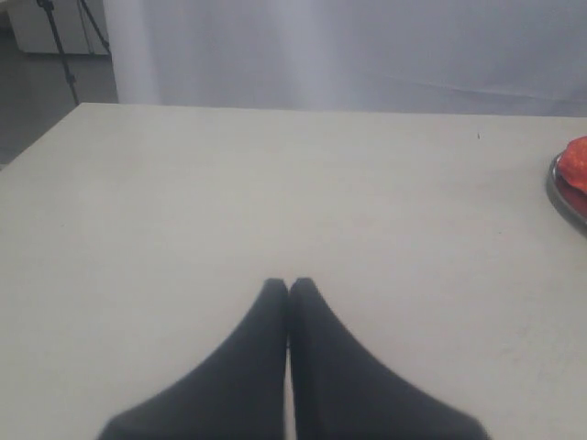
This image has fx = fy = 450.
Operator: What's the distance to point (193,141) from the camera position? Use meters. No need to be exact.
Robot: Approx. 0.59 meters
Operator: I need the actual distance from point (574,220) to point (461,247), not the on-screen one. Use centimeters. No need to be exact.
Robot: Approx. 12 centimeters
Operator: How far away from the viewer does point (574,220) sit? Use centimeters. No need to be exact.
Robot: Approx. 44 centimeters
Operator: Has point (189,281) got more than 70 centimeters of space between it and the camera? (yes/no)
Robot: No
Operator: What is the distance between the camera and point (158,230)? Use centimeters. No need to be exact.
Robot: Approx. 43 centimeters
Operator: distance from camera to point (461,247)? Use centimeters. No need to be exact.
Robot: Approx. 41 centimeters
